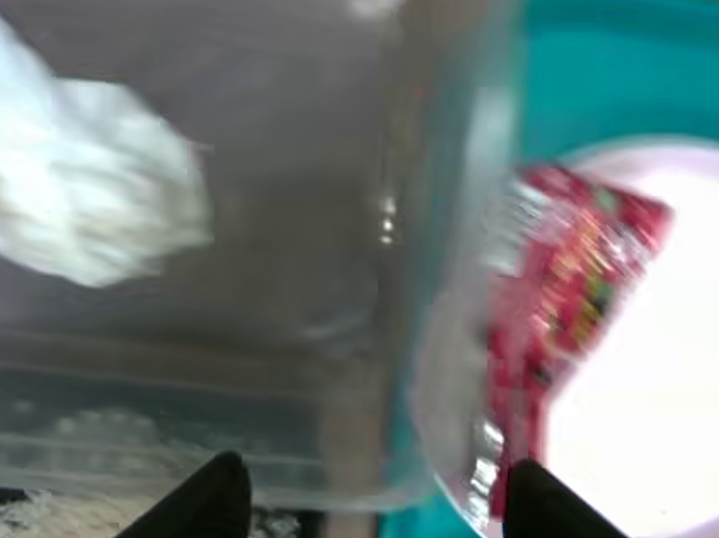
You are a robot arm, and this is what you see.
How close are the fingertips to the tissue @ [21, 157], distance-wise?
166 mm
